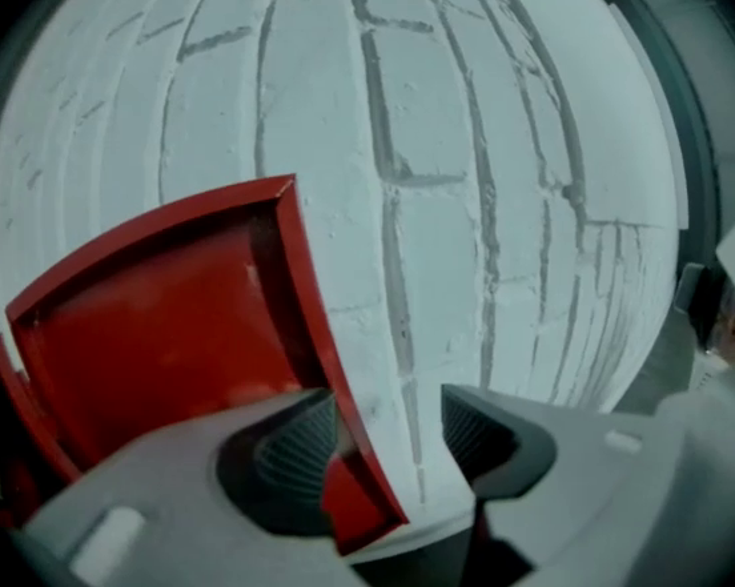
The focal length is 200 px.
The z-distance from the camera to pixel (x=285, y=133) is 8.4 cm.
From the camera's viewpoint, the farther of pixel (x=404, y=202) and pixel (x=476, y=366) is pixel (x=476, y=366).
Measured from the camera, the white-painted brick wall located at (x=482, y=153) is 10.2 cm away.
